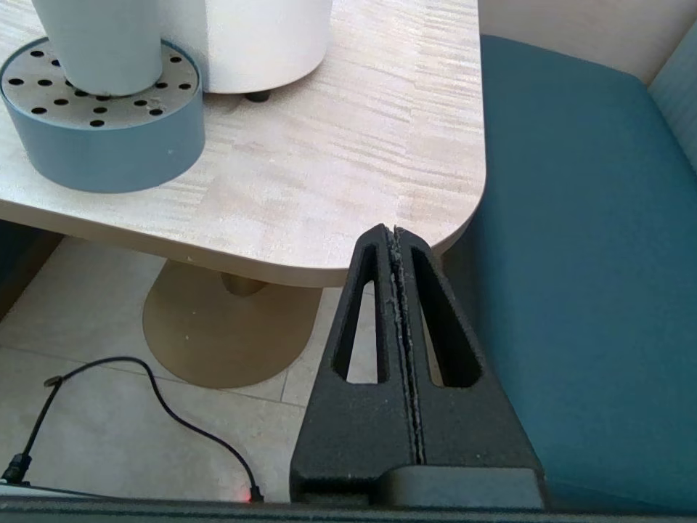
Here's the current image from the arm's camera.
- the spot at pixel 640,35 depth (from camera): 1.223m
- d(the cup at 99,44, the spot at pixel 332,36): 0.280m
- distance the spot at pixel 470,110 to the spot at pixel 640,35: 1.114m
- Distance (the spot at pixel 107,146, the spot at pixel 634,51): 1.429m
